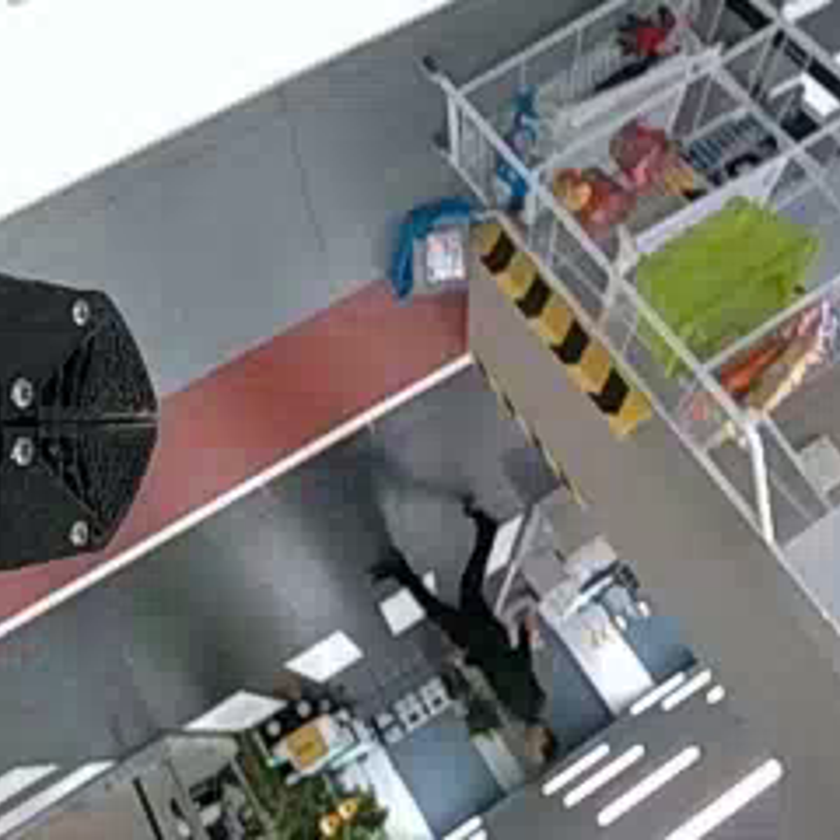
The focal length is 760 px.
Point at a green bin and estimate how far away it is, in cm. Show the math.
Pixel: (726, 281)
Edge pixels: (663, 315), (803, 228)
Span in the image = sqrt((803 - 663)^2 + (315 - 228)^2) = 165 px
Physical span ≈ 33.5 cm
Depth = focal length * physical span / span in the image = 760 * 33.5 / 165 = 154.3 cm
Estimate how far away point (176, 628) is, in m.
4.03
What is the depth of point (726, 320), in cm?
155.3
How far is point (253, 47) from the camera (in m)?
0.47
